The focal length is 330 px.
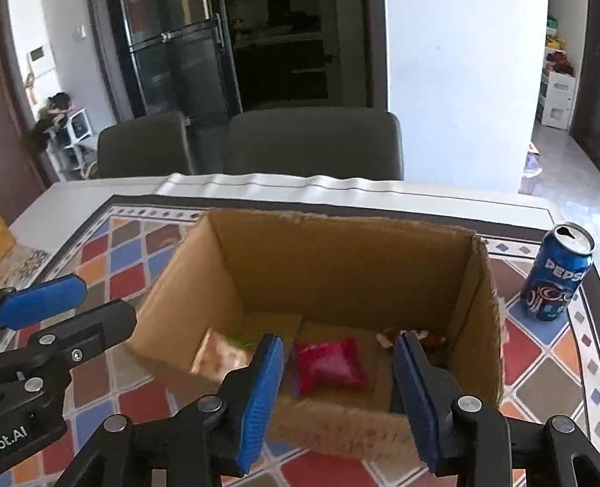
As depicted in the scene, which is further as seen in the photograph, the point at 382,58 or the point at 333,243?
the point at 382,58

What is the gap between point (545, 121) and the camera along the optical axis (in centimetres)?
242.1

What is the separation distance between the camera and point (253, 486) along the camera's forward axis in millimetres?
232

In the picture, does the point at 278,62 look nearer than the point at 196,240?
No

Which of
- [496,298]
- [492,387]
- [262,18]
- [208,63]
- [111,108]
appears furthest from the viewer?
[262,18]

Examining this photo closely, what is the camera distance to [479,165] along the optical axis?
1198mm

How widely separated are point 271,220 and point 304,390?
0.525ft

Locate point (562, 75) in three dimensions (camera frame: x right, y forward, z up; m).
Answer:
(2.391, 2.045, 1.633)

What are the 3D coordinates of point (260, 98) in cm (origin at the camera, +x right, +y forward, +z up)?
(-45.9, 332.6, 156.9)

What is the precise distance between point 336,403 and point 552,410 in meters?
0.221

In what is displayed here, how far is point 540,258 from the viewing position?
0.907ft

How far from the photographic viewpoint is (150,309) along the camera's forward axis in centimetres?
21.6

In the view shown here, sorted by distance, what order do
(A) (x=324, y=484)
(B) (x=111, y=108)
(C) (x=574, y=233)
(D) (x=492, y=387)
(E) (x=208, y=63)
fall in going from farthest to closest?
(B) (x=111, y=108) → (E) (x=208, y=63) → (C) (x=574, y=233) → (A) (x=324, y=484) → (D) (x=492, y=387)

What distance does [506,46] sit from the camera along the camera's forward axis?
84.4 centimetres

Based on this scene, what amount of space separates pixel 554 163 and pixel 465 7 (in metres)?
1.790

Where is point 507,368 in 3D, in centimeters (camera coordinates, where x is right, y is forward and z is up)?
(20.9, 26.9, -12.9)

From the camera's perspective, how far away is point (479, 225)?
448 mm

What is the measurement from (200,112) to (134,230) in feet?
4.160

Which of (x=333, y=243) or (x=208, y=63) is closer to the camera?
(x=333, y=243)

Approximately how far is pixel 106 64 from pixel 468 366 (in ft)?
6.792

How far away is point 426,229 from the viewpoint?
0.750ft

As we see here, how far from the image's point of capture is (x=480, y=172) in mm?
1216

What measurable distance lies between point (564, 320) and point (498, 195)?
279 millimetres
